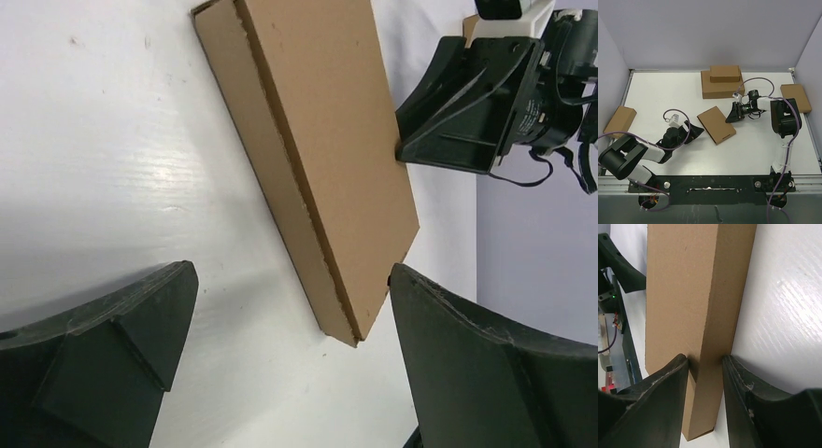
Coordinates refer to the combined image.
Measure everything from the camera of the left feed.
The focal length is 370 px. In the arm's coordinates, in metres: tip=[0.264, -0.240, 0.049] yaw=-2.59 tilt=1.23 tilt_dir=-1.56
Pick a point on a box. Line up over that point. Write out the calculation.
Box: at (317, 150)
Spot straight below the gripper: (218, 263)
Gap right in the image ~ 0.033 m
Gap up in the image ~ 0.056 m
Image right, in the arm's axes = (cos(yaw), sin(yaw)) = (cos(-2.59), sin(-2.59)) = (-0.852, -0.524)
Image up, in the arm's axes = (-sin(yaw), cos(yaw)) = (0.524, -0.852)
Move = gap right * image right + gap up * image up = 0.033 * (-0.852, -0.524) + 0.056 * (0.524, -0.852) = (0.001, -0.065) m
New position = tip + move = (0.264, -0.240) + (0.001, -0.065) = (0.265, -0.305) m
Length of the move = sqrt(0.001**2 + (-0.065)**2) = 0.065 m
Lined up to begin with (within 0.02 m)? 0.065 >= 0.02, so no
